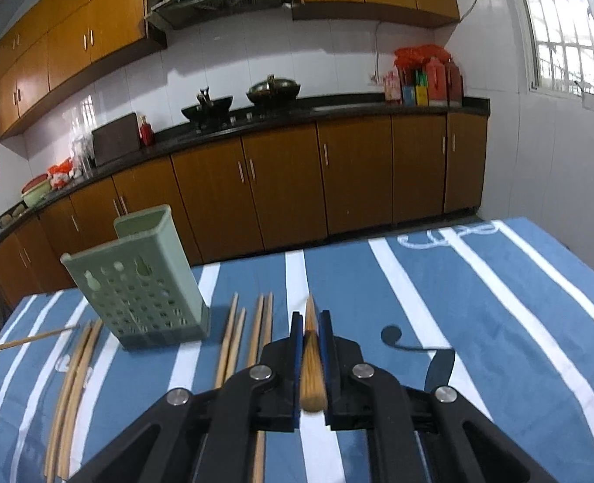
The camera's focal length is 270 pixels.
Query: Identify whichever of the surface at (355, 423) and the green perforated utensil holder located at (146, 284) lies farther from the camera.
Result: The green perforated utensil holder located at (146, 284)
